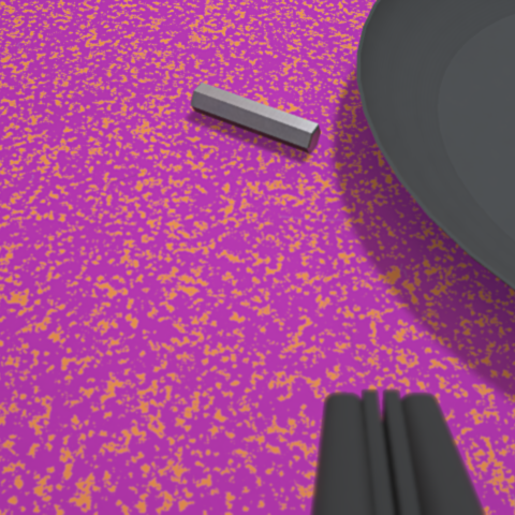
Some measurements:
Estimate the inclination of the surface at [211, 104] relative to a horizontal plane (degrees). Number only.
60
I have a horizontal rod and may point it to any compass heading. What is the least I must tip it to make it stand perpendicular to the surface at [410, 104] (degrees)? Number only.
63
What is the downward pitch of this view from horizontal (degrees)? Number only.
50
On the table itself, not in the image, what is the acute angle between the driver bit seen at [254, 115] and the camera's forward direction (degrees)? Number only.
64
